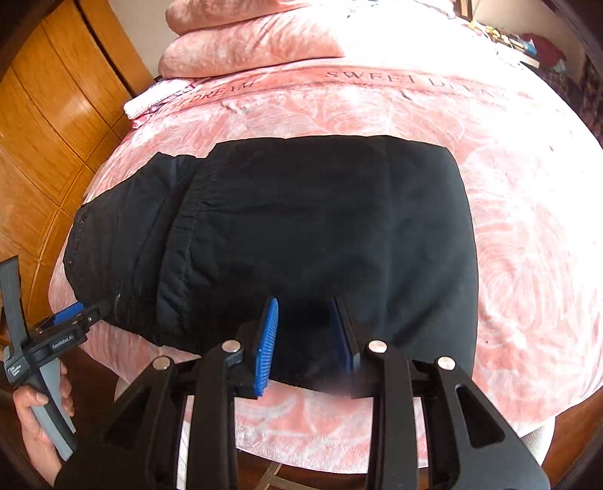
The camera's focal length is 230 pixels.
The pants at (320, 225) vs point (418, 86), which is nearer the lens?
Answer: The pants at (320, 225).
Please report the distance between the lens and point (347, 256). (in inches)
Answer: 5 inches.
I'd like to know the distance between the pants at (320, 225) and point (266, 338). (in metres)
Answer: 0.09 metres.
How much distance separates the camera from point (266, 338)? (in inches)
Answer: 3 inches.
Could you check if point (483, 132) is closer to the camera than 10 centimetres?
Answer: No.
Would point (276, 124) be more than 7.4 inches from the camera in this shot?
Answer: Yes.
